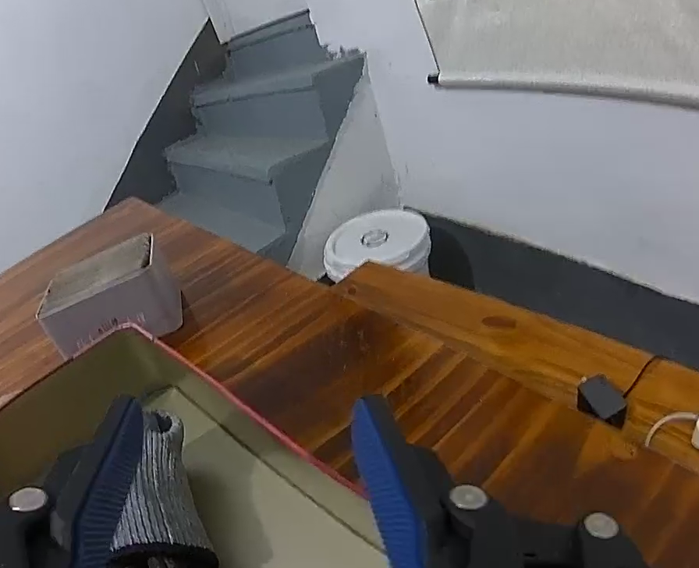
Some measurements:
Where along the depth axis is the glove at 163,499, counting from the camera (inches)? About 6.8in
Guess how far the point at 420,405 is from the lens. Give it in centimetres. About 24.4cm
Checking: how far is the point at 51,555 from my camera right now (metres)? About 0.056m
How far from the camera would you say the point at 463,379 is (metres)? About 0.251m
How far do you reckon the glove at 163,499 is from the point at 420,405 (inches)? About 5.3in
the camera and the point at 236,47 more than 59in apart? Yes
